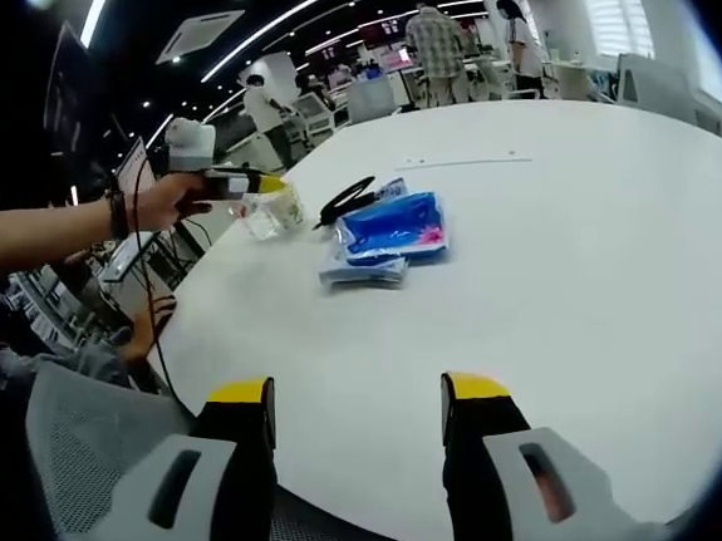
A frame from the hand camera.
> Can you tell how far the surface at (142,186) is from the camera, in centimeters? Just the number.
54
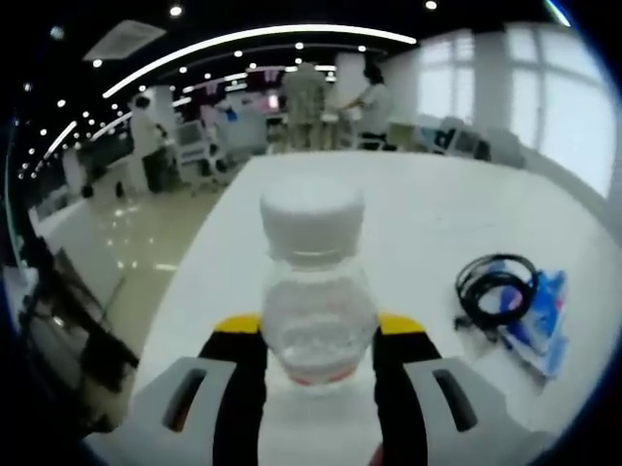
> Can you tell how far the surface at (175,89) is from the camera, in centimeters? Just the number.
332
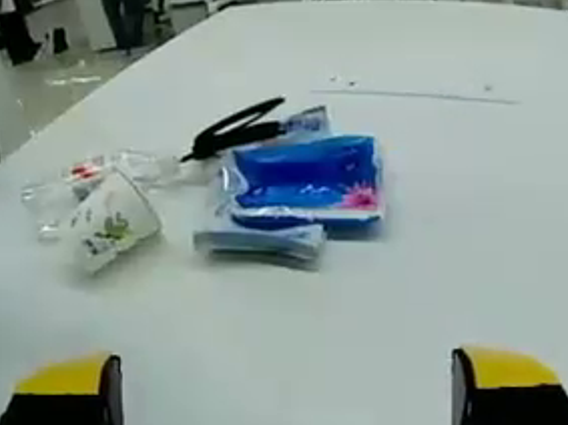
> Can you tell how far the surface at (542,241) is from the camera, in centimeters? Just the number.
31
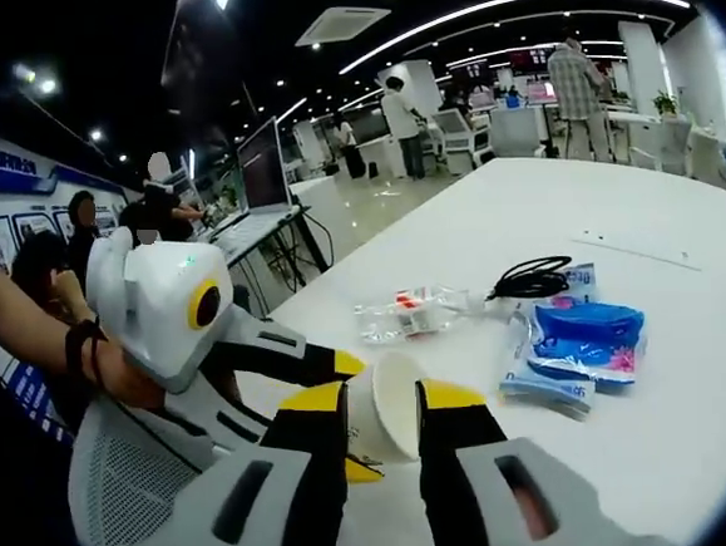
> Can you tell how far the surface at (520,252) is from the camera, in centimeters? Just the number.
40
